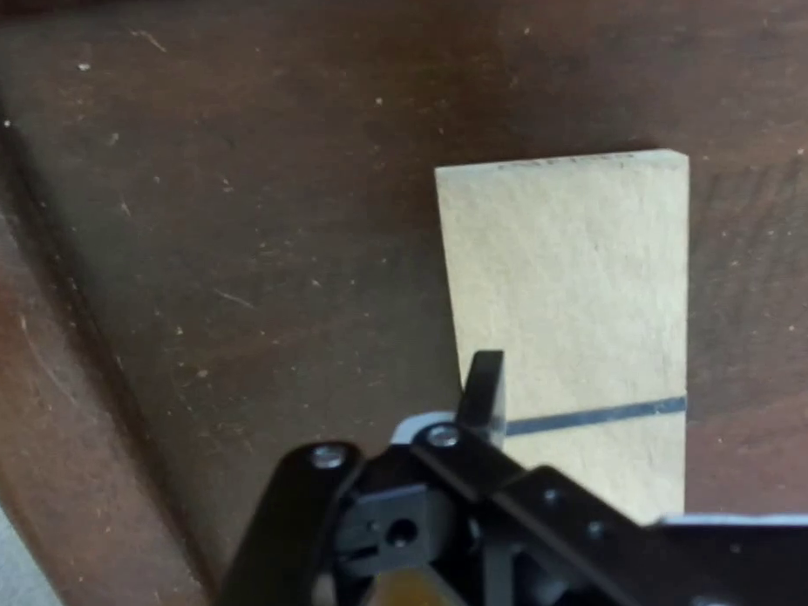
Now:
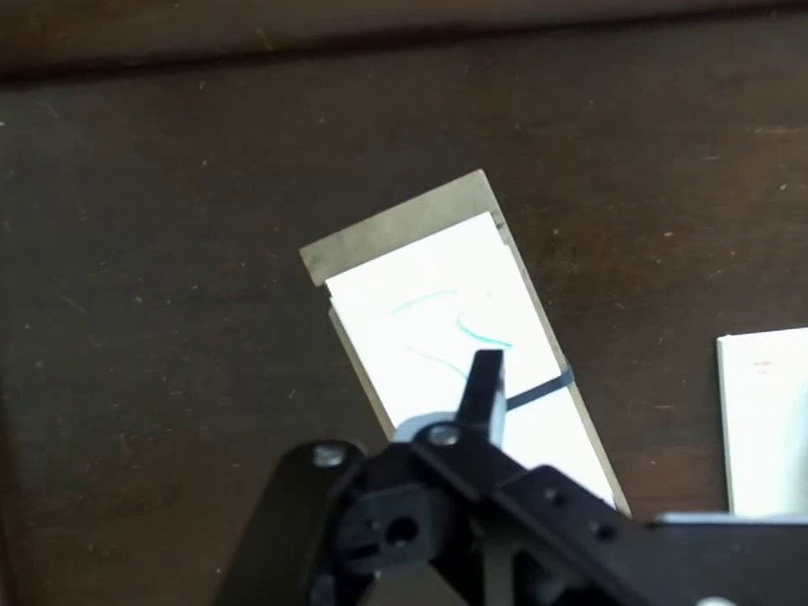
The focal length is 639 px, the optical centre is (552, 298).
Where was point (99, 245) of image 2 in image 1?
[253, 222]
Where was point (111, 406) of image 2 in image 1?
[296, 409]
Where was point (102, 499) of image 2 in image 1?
hidden
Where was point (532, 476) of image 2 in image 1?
on the gripper
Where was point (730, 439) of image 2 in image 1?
out of view
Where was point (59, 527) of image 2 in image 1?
hidden
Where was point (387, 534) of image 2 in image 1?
on the gripper
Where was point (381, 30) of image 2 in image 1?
out of view
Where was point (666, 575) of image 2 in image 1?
on the gripper
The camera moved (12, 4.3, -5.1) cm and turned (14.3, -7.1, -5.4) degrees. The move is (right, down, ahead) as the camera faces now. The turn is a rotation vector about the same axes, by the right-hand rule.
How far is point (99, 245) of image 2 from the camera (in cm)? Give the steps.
Same point in image 1: (253, 222)
Lens distortion: small
Without the rotation = (253, 222) rotated by (-14.3, 7.1, 5.4) degrees = (346, 359)
Disparity in x = 346 − 99 = 247 px
Pixels from centre = 346 − 552 = -206 px
Depth = (focal length × move right − pixels from centre × move ahead) / disparity = (639 × 12 − (-206) × (-5.1)) / 247 = (7668 − 1050.6) / 247 = 6617.4 / 247 = 26.8 cm
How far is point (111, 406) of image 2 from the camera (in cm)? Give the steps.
Same point in image 1: (296, 409)
Lens distortion: small
Without the rotation = (296, 409) rotated by (-14.3, 7.1, 5.4) degrees = (352, 553)
Disparity in x = 352 − 111 = 241 px
Pixels from centre = 352 − 552 = -200 px
Depth = (focal length × move right − pixels from centre × move ahead) / disparity = (639 × 12 − (-200) × (-5.1)) / 241 = (7668 − 1020) / 241 = 6648 / 241 = 27.6 cm
